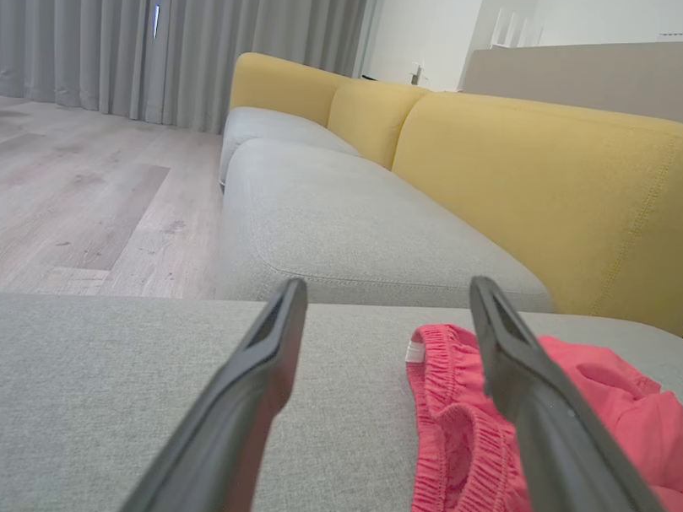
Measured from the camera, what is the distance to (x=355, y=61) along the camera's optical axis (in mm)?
3409

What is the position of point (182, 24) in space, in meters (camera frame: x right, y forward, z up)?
(-1.127, 3.046, 1.660)

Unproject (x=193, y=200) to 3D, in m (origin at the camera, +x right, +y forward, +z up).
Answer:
(-0.601, 1.765, 0.228)

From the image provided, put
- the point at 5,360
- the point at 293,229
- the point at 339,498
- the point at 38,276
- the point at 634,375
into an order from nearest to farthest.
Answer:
the point at 339,498 → the point at 5,360 → the point at 634,375 → the point at 293,229 → the point at 38,276

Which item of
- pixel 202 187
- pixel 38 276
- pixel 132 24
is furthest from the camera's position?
pixel 132 24

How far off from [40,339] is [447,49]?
2060 millimetres

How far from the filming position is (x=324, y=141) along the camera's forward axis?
5.881 feet

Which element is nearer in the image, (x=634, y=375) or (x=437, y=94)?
(x=634, y=375)

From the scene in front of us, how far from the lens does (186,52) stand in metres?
3.12

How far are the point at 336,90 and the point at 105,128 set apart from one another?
1443mm

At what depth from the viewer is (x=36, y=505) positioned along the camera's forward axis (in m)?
0.18

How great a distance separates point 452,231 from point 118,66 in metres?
3.13

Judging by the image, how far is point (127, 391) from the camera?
0.25m

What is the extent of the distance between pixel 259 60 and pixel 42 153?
4.169 feet

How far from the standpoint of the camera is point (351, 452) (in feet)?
0.77

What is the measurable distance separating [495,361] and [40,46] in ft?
12.35

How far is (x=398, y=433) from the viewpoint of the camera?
253 mm

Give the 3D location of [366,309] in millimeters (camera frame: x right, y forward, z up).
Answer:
(27, 426, -56)

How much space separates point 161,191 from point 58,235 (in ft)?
1.93

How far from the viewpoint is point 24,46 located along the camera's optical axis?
9.497ft

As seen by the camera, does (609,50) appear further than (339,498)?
Yes

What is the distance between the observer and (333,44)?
10.897ft

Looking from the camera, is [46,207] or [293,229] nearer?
[293,229]
